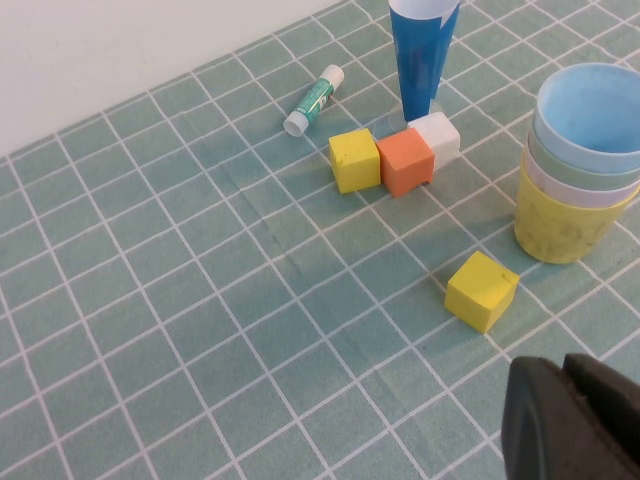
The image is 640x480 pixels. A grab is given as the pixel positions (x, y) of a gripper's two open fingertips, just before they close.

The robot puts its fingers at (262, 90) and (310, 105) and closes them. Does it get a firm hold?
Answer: No

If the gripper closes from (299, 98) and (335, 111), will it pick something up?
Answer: Yes

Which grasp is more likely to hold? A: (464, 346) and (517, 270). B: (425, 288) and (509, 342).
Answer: B

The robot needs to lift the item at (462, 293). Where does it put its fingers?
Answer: [[445, 277], [514, 323]]

